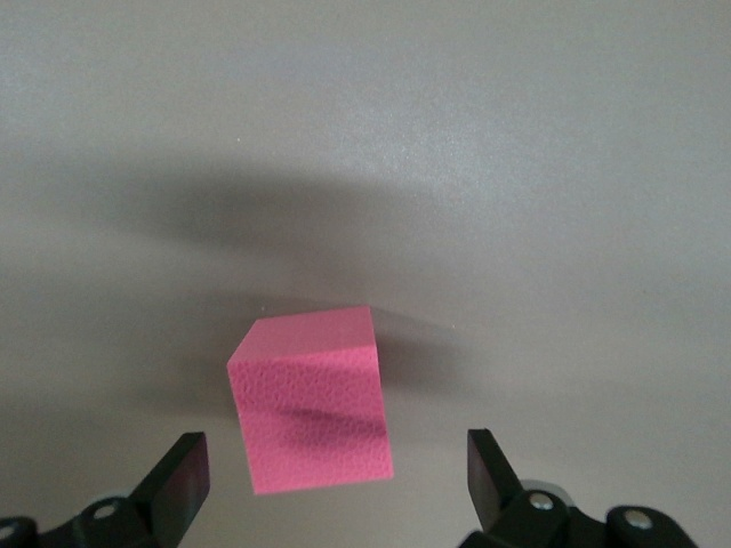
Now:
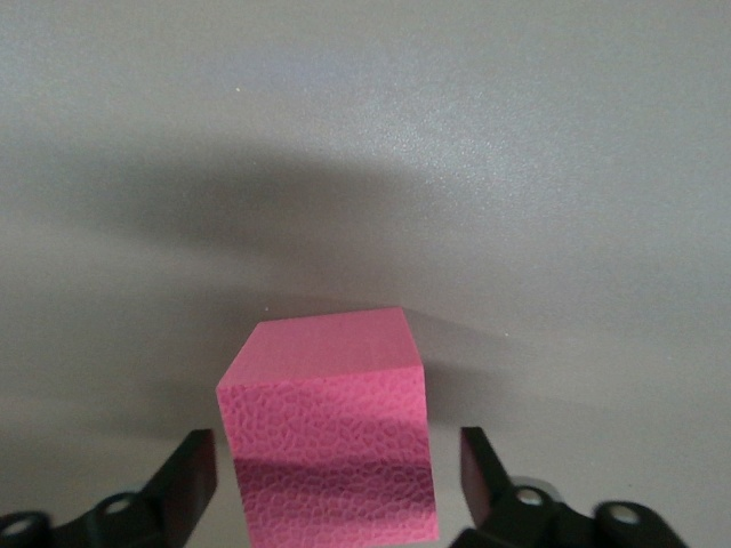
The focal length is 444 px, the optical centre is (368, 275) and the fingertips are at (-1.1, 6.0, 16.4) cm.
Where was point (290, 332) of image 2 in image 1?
[280, 324]
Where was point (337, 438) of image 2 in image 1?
[316, 399]
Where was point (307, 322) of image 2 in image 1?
[295, 317]
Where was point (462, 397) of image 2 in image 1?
[419, 376]
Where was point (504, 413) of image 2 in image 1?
[455, 390]
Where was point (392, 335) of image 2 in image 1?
[358, 325]
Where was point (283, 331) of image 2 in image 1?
[276, 323]
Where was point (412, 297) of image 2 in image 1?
[379, 297]
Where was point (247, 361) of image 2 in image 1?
[249, 344]
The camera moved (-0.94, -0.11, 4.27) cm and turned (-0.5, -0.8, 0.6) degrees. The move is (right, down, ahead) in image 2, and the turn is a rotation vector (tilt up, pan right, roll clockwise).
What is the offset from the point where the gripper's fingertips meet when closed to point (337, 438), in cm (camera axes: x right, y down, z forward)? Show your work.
Match in image 1: (316, 399)
Lens distortion: small
With the camera's turn undone = (316, 399) rotated by (0.5, 0.8, -0.6) degrees = (324, 395)
Parallax in y = 395 − 438 = -43 px
Pixels from centre = 395 − 275 = 120 px
Depth = (focal length × move down − pixels from centre × move ahead) ÷ parallax = (444 × (-0.11) − 120 × 4.27) ÷ (-43) = (-48.84 − 512.4) ÷ (-43) = -561.24 ÷ (-43) = 13.1 cm
Right of the camera = (x − centre x) × depth ÷ focal length = (337 − 368) × 13.1 ÷ 444 = -0.9 cm
Down from the camera = (y − centre y) × depth ÷ focal length = (438 − 275) × 13.1 ÷ 444 = 4.8 cm
Offset = (right, down, depth) − fingertips = (-0.9, 4.8, 13.1) − (-1.1, 6.0, 16.4) = (0.2, -1.2, -3.3) cm
Between the fingers? maybe
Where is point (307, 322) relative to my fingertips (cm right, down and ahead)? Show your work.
Match in image 1: (295, 317)
Lens distortion: small
With the camera's turn undone = (295, 317) rotated by (0.5, 0.8, -0.6) degrees = (302, 314)
Parallax in y = 314 − 322 = -8 px, too small to triangulate
Depth ≈ 17.4 cm
Right of the camera = (x − centre x) × depth ÷ focal length = (307 − 368) × 17.4 ÷ 444 = -2.4 cm
Down from the camera = (y − centre y) × depth ÷ focal length = (322 − 275) × 17.4 ÷ 444 = 1.8 cm
Offset = (right, down, depth) − fingertips = (-2.4, 1.8, 17.4) − (-1.1, 6.0, 16.4) = (-1.3, -4.2, 1.0) cm
Between the fingers? no
